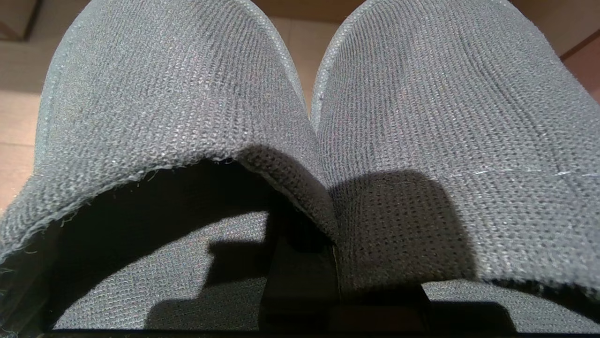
Question: Guess how far point x=306, y=76 is from the lens. Tell me briefly.
Answer: Relative to the camera, point x=306, y=76 sits at a depth of 688 mm.

